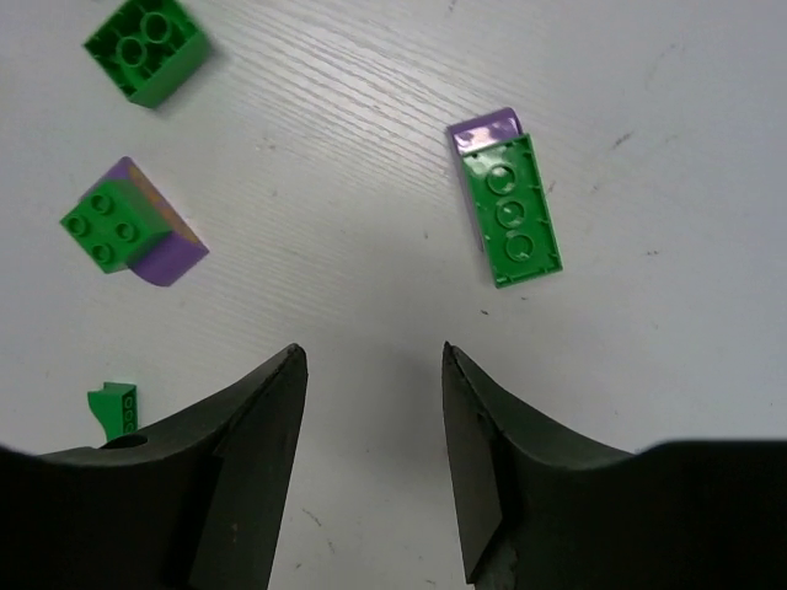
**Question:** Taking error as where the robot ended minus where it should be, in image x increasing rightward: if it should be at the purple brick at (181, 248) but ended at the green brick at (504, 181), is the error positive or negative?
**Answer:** positive

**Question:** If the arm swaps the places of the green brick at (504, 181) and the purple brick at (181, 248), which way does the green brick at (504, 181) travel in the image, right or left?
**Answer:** left

